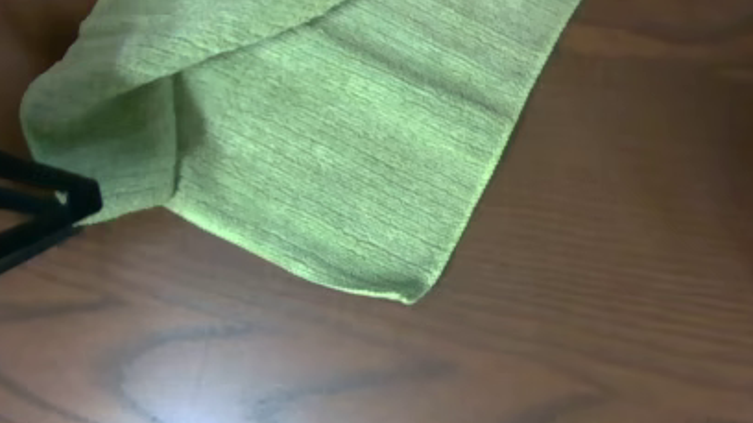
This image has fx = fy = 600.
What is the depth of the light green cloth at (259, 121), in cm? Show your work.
Actual span ~ 26.2 cm
Opposite edges: (23, 121), (513, 121)
Span in the image = 513 - 23 = 490 px
Depth = focal length * actual span / span in the image = 600 * 26.2 / 490 = 32.1 cm
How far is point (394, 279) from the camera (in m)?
0.329
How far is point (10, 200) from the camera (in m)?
0.257
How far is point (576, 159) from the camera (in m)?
0.324
